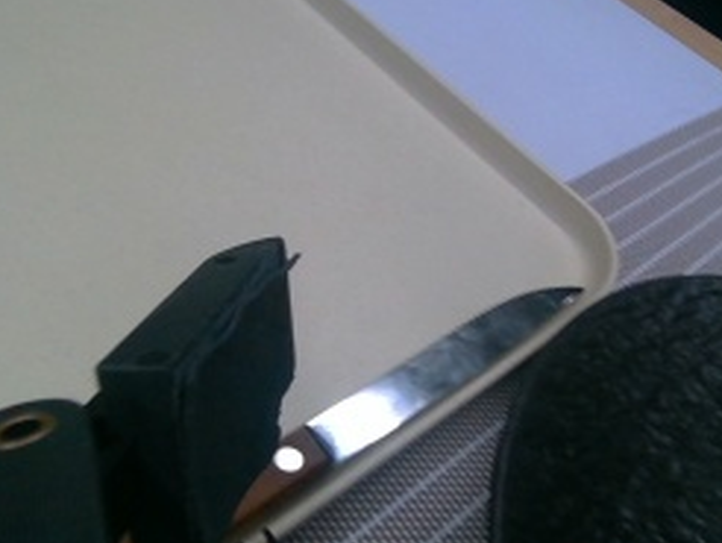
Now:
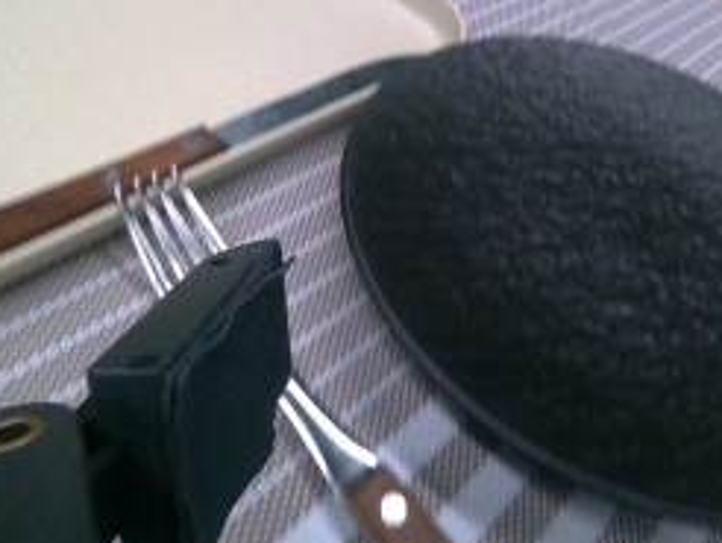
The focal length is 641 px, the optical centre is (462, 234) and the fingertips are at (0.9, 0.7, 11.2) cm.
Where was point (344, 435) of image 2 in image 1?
out of view
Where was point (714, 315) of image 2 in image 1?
out of view
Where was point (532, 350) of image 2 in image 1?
out of view
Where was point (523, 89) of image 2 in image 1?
[691, 352]
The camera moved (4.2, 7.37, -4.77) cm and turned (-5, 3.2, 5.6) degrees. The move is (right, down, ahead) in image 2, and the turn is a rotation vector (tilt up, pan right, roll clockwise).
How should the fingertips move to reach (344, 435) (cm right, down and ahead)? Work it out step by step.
In image 1: out of view, so can't triangulate
Estimated depth: about 16.6 cm
Right of the camera = (x - centre x) * depth / focal length = (344 - 462) * 16.6 / 641 = -3.1 cm
Down from the camera = (y - centre y) * depth / focal length = (435 - 234) * 16.6 / 641 = 5.2 cm
Offset = (right, down, depth) - fingertips = (-3.1, 5.2, 16.6) - (0.9, 0.7, 11.2) = (-4.0, 4.5, 5.4) cm
Between the fingers? no
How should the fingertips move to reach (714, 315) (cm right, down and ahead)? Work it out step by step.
In image 1: out of view, so can't triangulate
Estimated depth: about 21.8 cm
Right of the camera = (x - centre x) * depth / focal length = (714 - 462) * 21.8 / 641 = 8.6 cm
Down from the camera = (y - centre y) * depth / focal length = (315 - 234) * 21.8 / 641 = 2.8 cm
Offset = (right, down, depth) - fingertips = (8.6, 2.8, 21.8) - (0.9, 0.7, 11.2) = (7.7, 2.1, 10.6) cm
Between the fingers? no
